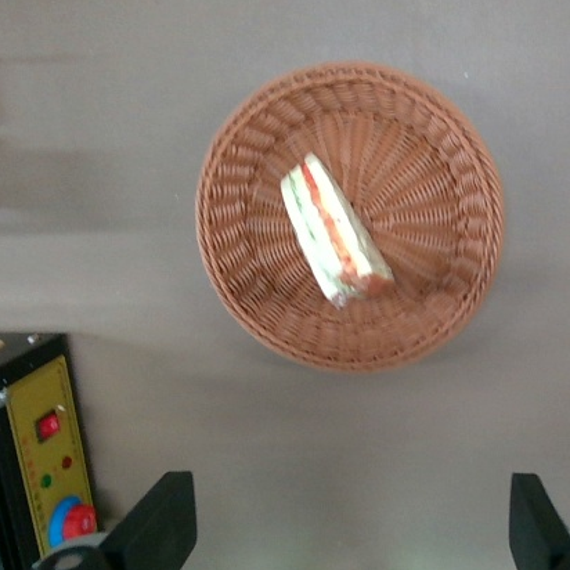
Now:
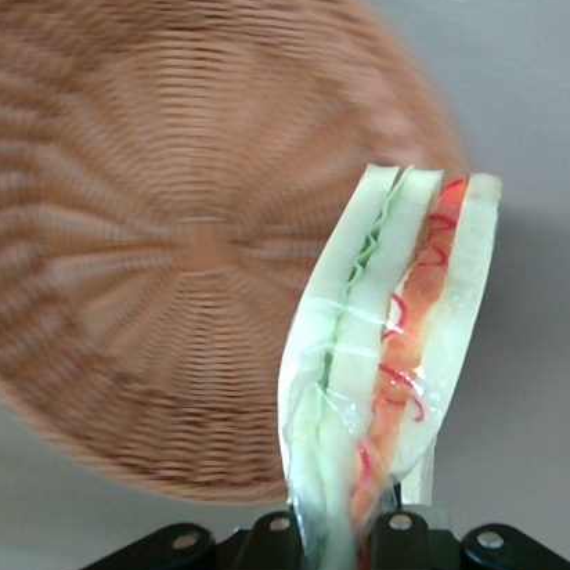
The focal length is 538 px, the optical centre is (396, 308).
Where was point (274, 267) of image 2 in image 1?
[388, 231]
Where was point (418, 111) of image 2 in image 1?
[463, 133]
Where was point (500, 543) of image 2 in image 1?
on the gripper
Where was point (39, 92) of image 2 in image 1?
[255, 156]
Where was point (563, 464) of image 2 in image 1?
[566, 322]
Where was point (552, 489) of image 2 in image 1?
[563, 339]
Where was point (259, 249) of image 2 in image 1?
[379, 222]
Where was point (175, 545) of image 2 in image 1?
on the gripper
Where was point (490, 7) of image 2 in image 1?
[484, 76]
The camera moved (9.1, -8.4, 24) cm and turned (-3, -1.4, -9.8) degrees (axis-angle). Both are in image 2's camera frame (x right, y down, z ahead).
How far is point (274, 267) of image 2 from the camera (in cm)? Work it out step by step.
In image 1: (388, 231)
Lens distortion: small
With the camera's turn undone = (388, 231) rotated by (3, 1.4, 9.8) degrees = (417, 203)
Disparity in x = 417 - 274 = 143 px
Pixels from centre = 417 - 396 = 21 px
Depth = (focal length × move right - pixels from centre × move ahead) / disparity = (538 × 9.1 - 21 × 24) / 143 = (4895.8 - 504) / 143 = 4391.8 / 143 = 30.7 cm
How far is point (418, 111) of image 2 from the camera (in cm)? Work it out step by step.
In image 1: (463, 133)
Lens distortion: small
With the camera's turn undone = (463, 133) rotated by (3, 1.4, 9.8) degrees = (510, 116)
Disparity in x = 510 - 418 = 92 px
Pixels from centre = 510 - 396 = 114 px
Depth = (focal length × move right - pixels from centre × move ahead) / disparity = (538 × 9.1 - 114 × 24) / 92 = (4895.8 - 2736) / 92 = 2159.8 / 92 = 23.5 cm
